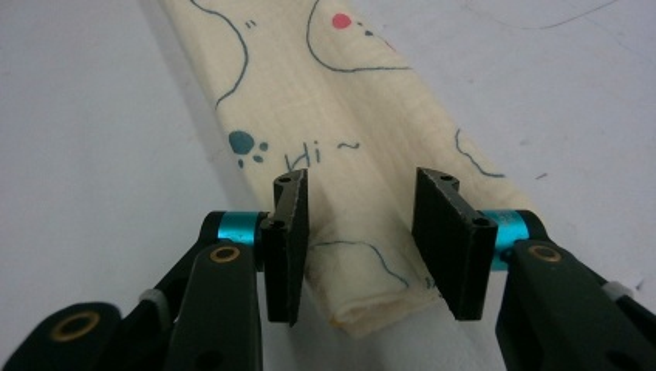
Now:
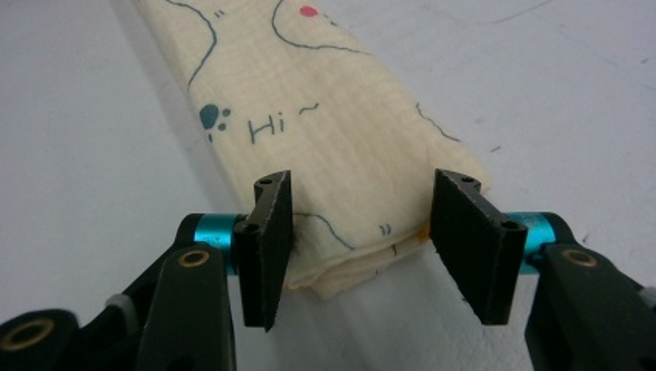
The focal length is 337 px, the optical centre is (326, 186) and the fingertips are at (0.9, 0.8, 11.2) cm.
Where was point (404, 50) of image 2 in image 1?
[442, 57]
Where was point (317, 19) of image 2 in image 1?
[351, 31]
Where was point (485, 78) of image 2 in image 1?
[531, 93]
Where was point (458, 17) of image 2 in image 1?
[503, 21]
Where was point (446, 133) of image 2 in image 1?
[486, 157]
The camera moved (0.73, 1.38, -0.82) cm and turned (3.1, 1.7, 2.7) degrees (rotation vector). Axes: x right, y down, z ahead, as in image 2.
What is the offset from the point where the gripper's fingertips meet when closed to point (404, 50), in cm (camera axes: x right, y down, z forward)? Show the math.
In image 1: (442, 57)
Lens distortion: small
Corrected for the turn = (442, 57) rotated by (-3.1, -1.7, -2.7) degrees = (423, 74)
Disparity in y = 74 − 50 = 24 px
Pixels from centre = 74 − 186 = -112 px
Depth = (focal length × move down − pixels from centre × move ahead) / disparity = (337 × 1.38 − (-112) × (-0.82)) / 24 = (465.06 − 91.84) / 24 = 373.22 / 24 = 15.6 cm
Right of the camera = (x − centre x) × depth / focal length = (404 − 326) × 15.6 / 337 = 3.6 cm
Down from the camera = (y − centre y) × depth / focal length = (50 − 186) × 15.6 / 337 = -6.3 cm
Offset = (right, down, depth) − fingertips = (3.6, -6.3, 15.6) − (0.9, 0.8, 11.2) = (2.7, -7.1, 4.4) cm
Would the fingertips close on that exact spot? no
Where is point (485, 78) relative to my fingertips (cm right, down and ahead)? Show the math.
In image 1: (531, 93)
Lens distortion: small
Corrected for the turn = (531, 93) rotated by (-3.1, -1.7, -2.7) degrees = (511, 105)
Disparity in y = 105 − 78 = 27 px
Pixels from centre = 105 − 186 = -81 px
Depth = (focal length × move down − pixels from centre × move ahead) / disparity = (337 × 1.38 − (-81) × (-0.82)) / 27 = (465.06 − 66.42) / 27 = 398.64 / 27 = 14.8 cm
Right of the camera = (x − centre x) × depth / focal length = (485 − 326) × 14.8 / 337 = 7.0 cm
Down from the camera = (y − centre y) × depth / focal length = (78 − 186) × 14.8 / 337 = -4.7 cm
Offset = (right, down, depth) − fingertips = (7.0, -4.7, 14.8) − (0.9, 0.8, 11.2) = (6.1, -5.5, 3.6) cm
Would the fingertips close on that exact spot? no
